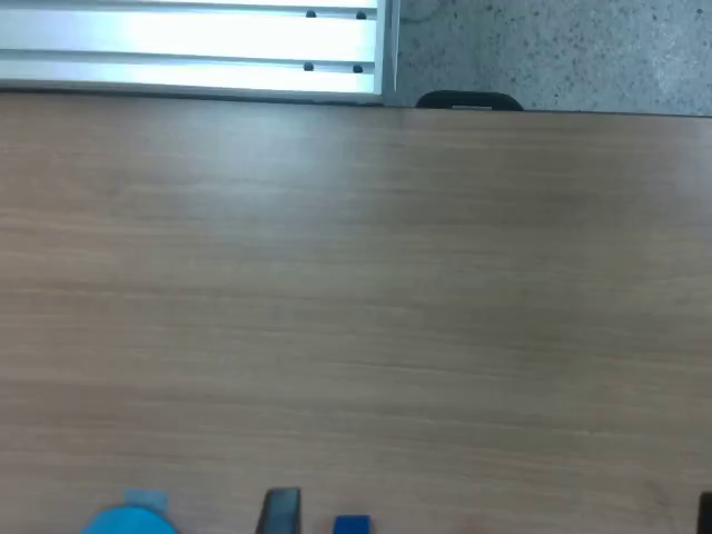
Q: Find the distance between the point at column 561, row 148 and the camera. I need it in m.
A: Its depth is about 0.460m.
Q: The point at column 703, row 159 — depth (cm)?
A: 45.5cm or so.
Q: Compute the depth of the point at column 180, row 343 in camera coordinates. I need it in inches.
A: Maybe 19.7in.
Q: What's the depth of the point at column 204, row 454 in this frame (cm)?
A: The camera is 51.3cm from the point at column 204, row 454.
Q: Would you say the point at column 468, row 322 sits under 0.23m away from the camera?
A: no
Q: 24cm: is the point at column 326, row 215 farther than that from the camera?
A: yes
